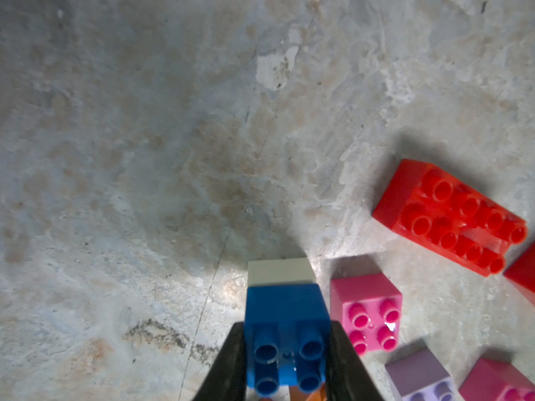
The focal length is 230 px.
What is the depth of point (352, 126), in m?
0.11
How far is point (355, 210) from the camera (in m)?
0.12
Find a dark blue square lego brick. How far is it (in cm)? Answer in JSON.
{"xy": [287, 333], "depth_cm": 8.4}
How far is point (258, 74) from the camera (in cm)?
9.7
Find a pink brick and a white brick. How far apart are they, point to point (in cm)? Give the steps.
Pink brick: at (366, 309), depth ≈ 11.5 cm
White brick: at (281, 273), depth ≈ 10.8 cm
Gap across the image ≈ 4.8 cm
Depth gap = 11.5 − 10.8 = 0.7 cm
Straight-line distance = √(gap across the image² + depth gap²) = √(4.8² + 0.7²) = 4.9 cm
